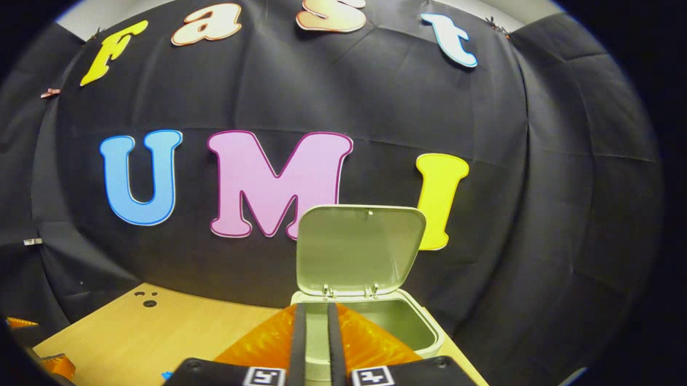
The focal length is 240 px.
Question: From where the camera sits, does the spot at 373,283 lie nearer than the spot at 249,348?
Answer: No.

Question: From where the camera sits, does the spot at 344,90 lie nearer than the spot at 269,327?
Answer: No.

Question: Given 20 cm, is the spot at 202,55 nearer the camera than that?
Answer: No.

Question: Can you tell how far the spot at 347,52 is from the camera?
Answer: About 49.7 cm.

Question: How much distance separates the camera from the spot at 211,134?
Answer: About 48.6 cm.

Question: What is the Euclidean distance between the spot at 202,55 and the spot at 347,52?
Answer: About 38.2 cm.

